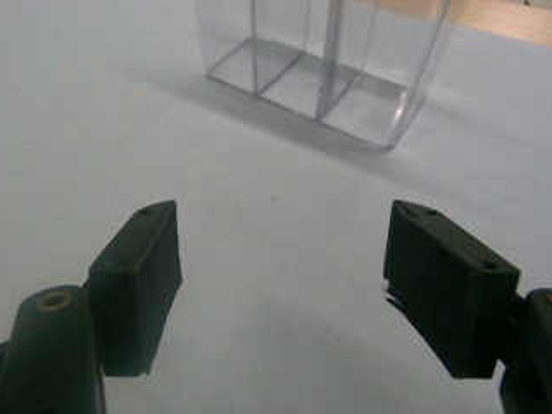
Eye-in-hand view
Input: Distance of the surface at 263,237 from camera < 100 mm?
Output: No
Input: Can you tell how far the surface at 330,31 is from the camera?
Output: 167 mm
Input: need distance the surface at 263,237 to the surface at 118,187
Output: 80 mm
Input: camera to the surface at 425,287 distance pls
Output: 85 mm
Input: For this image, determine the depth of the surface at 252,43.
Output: 198 mm
